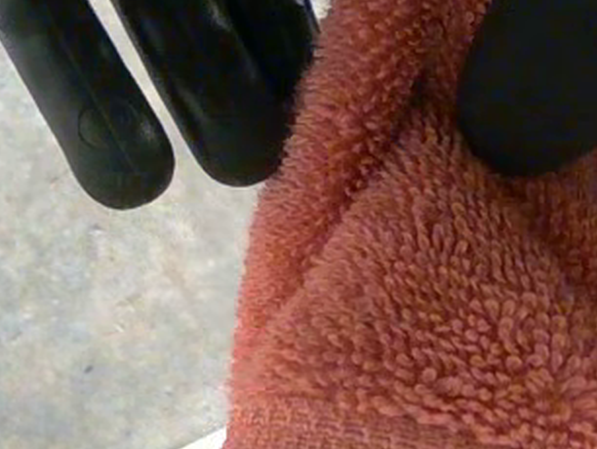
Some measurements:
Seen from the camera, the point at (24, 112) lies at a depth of 24.7 inches.
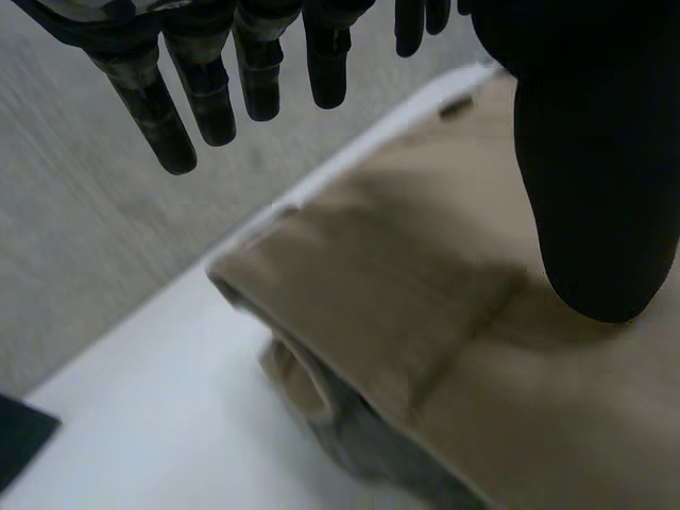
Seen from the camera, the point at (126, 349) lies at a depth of 17.5 inches.
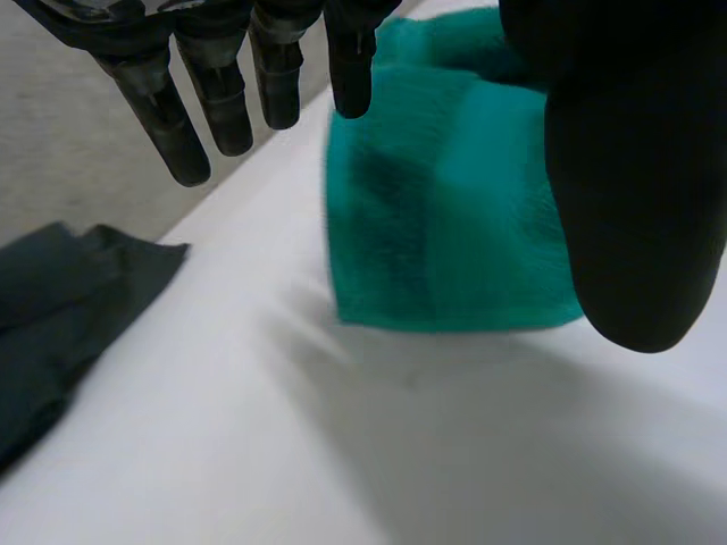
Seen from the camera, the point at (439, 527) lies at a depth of 5.5 inches.
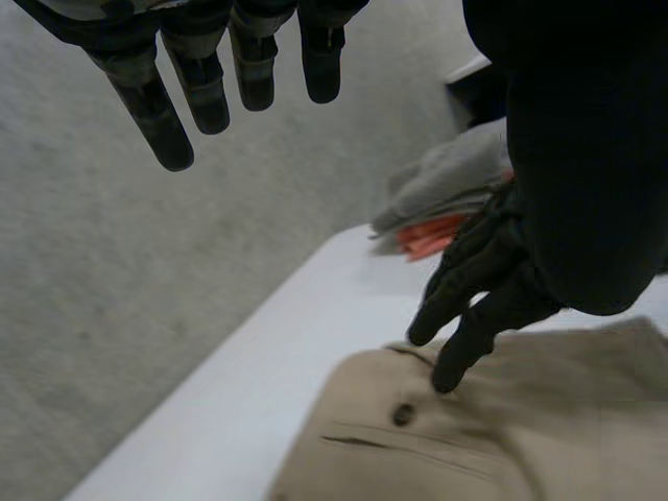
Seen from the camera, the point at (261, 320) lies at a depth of 28.3 inches.
